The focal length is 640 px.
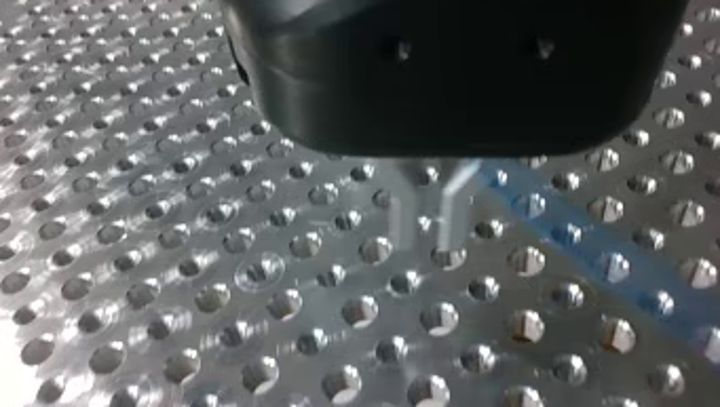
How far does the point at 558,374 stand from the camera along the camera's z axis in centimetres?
14.3

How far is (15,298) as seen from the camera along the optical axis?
0.600ft

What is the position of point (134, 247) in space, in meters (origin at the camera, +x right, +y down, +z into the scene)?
(-0.066, 0.013, 0.190)

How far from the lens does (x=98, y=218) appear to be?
7.92 inches

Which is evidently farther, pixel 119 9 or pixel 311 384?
pixel 119 9

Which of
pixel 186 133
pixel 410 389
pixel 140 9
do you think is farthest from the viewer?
pixel 140 9

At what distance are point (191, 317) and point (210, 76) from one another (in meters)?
0.113

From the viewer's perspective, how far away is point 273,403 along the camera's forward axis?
14.8cm

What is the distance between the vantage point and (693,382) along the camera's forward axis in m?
0.137

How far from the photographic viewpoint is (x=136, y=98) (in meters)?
0.245

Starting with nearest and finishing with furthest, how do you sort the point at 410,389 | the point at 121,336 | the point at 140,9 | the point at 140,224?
the point at 410,389, the point at 121,336, the point at 140,224, the point at 140,9

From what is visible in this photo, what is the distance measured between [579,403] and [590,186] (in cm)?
6.7

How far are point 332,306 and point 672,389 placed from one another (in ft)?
0.265

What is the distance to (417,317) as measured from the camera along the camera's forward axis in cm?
15.9

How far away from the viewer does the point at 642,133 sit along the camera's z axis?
0.632 ft

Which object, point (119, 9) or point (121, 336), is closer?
point (121, 336)

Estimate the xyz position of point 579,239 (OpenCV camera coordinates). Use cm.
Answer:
(5.8, 1.0, 16.8)

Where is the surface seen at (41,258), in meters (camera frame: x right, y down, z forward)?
(-0.093, 0.016, 0.192)

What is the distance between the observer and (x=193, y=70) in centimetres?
25.3

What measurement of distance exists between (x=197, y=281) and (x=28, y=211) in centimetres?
7.0

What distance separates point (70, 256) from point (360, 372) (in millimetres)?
97

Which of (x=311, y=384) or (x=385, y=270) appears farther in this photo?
(x=385, y=270)
